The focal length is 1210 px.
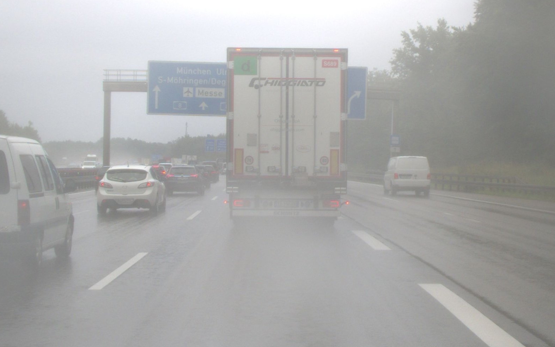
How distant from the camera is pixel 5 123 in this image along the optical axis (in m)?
15.5

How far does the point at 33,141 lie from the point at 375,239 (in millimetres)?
9228

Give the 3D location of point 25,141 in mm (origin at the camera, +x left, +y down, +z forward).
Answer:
(3292, -418, 15795)

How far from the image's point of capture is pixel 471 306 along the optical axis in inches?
506

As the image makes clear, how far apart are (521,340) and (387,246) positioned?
11.6 metres

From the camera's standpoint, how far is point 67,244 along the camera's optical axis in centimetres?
1824

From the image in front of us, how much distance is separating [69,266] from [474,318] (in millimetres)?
5900

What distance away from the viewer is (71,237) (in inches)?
618

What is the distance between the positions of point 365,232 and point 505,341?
1556 centimetres

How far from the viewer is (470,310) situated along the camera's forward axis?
12561 mm

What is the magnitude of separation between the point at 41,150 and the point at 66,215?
146cm

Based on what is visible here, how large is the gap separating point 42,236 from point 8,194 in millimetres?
682

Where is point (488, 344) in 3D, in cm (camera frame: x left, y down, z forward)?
(-179, 144, 1021)

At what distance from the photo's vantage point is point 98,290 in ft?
46.6

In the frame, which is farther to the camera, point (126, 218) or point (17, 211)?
point (126, 218)

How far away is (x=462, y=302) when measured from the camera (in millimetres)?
13310

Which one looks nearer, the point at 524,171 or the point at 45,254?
the point at 45,254

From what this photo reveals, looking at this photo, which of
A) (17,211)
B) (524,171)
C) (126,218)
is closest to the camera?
(17,211)

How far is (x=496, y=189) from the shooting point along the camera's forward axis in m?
73.0

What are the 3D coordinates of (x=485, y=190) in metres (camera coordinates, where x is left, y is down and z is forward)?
(-13.13, 1.05, 76.06)

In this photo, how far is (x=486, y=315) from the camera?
12.2m

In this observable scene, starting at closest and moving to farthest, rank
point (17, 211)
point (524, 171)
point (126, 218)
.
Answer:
point (17, 211), point (126, 218), point (524, 171)
